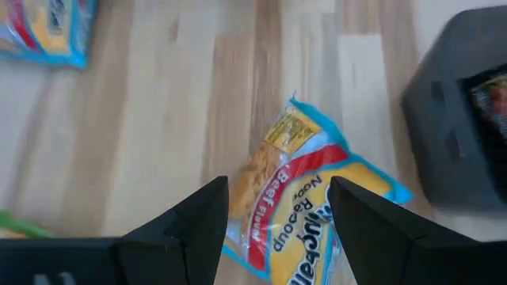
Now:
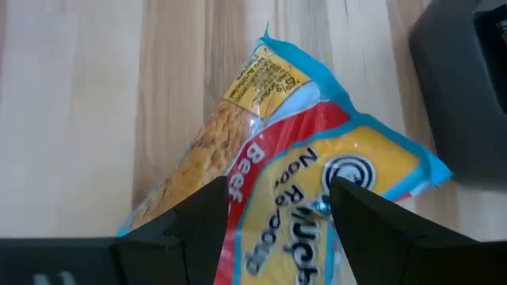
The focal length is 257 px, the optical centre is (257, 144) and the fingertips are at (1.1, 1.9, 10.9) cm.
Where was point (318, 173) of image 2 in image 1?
[322, 192]
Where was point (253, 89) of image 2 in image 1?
[283, 135]
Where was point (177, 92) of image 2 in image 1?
[231, 132]
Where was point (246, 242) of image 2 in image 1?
[274, 231]
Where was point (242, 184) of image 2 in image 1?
[274, 195]
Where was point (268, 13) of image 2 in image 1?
[297, 80]
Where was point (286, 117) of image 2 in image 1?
[304, 154]
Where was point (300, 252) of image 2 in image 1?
[309, 242]
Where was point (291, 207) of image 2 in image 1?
[304, 212]
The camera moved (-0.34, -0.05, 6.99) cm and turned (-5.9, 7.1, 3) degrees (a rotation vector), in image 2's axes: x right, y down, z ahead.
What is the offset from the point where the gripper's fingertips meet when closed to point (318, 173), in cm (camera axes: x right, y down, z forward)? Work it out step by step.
Match in image 1: (322, 192)
Lens distortion: small
Corrected for the turn = (322, 192) rotated by (5.9, -7.1, -3) degrees = (290, 162)
Shift in x = 290 - 318 = -28 px
Pixels from centre = 290 - 257 = 33 px
Depth = (focal length * move right - pixels from centre * move ahead) / shift = (257 * (-0.34) - 33 * 6.99) / (-28) = (-87.38 - 230.67) / (-28) = -318.05 / (-28) = 11.4 cm
Right of the camera = (x - centre x) * depth / focal length = (318 - 257) * 11.4 / 257 = 2.7 cm
Down from the camera = (y - centre y) * depth / focal length = (173 - 144) * 11.4 / 257 = 1.3 cm
From the fingertips = (right, down, depth) - fingertips = (2.7, 1.3, 11.4) - (1.1, 1.9, 10.9) = (1.6, -0.6, 0.5) cm
Is that point where the fingertips would close? maybe
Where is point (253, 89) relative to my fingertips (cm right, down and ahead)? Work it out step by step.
Match in image 1: (283, 135)
Lens distortion: small
Corrected for the turn = (283, 135) rotated by (5.9, -7.1, -3) degrees = (250, 108)
Shift in y = 108 - 89 = 19 px
Pixels from centre = 108 - 144 = -36 px
Depth = (focal length * move down - pixels from centre * move ahead) / shift = (257 * (-0.05) - (-36) * 6.99) / 19 = (-12.85 - (-251.64)) / 19 = 238.79 / 19 = 12.6 cm
Right of the camera = (x - centre x) * depth / focal length = (253 - 257) * 12.6 / 257 = -0.2 cm
Down from the camera = (y - centre y) * depth / focal length = (89 - 144) * 12.6 / 257 = -2.7 cm
From the fingertips = (right, down, depth) - fingertips = (-0.2, -2.7, 12.6) - (1.1, 1.9, 10.9) = (-1.3, -4.6, 1.7) cm
Is that point where the fingertips would close? no
